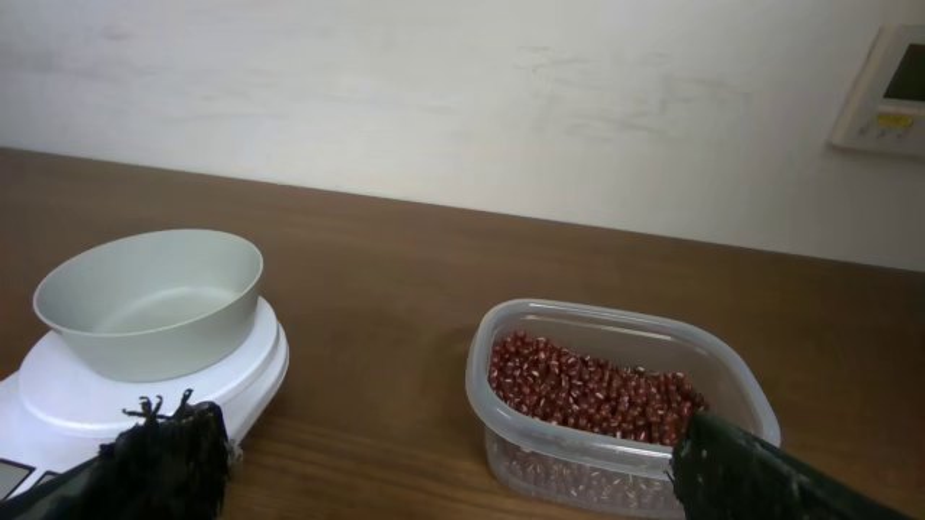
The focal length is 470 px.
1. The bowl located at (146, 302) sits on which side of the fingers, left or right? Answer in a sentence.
To grasp the bowl located at (146, 302), the jaws have to slide left.
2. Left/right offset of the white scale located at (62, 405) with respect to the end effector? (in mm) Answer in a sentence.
The lateral move that lines the hand up with the white scale located at (62, 405) is 220 mm to the left.
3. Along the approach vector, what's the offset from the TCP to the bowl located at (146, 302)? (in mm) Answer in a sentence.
Depth-wise, along the approach, the bowl located at (146, 302) lies in front of the fingers by 212 mm.
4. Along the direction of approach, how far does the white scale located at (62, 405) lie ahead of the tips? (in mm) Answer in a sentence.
The remaining forward travel before the fingers are even with the white scale located at (62, 405) is 127 mm.
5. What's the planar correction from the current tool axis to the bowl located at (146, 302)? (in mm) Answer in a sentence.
In the tool frame, pointing the fingers straight at the bowl located at (146, 302) calls for a shift of 221 mm to the left and 92 mm down.
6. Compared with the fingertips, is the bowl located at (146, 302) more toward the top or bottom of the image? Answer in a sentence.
The bowl located at (146, 302) is closer to the top edge than the fingertips.
